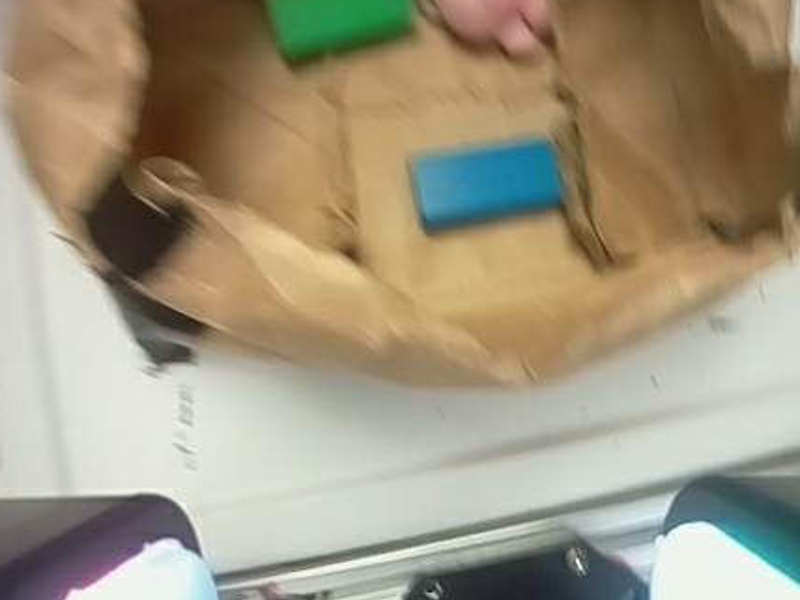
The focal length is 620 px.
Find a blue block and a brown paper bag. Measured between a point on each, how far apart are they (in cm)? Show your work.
Blue block: at (471, 185), depth ≈ 26.5 cm
Brown paper bag: at (227, 182), depth ≈ 27.4 cm
Gap in the image plane ≈ 10.8 cm
Depth gap = 27.4 − 26.5 = 0.9 cm
Distance = √(gap in the image plane² + depth gap²) = √(10.8² + 0.9²) = 10.8 cm
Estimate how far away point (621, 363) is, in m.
0.271
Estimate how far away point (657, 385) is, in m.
0.270
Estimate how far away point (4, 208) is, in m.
0.276
